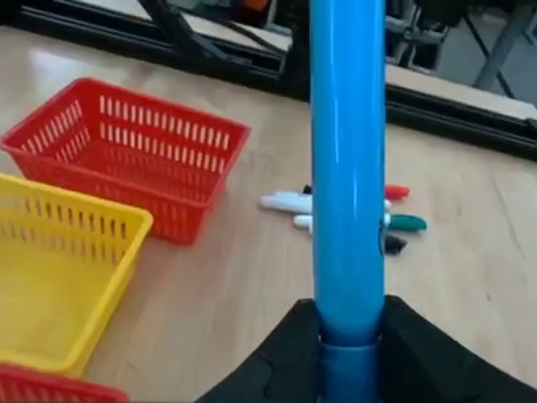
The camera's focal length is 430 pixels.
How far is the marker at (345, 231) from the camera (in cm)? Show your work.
Physical size ≈ 1.5 cm
Endpoints: (313, 232), (383, 231)
Apparent size = √((383 − 313)² + (232 − 231)²) = 70 px
Depth = focal length × physical size / apparent size = 430 × 1.5 / 70 = 9.2 cm
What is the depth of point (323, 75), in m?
0.089
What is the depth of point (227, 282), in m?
0.321
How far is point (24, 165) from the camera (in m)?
0.296
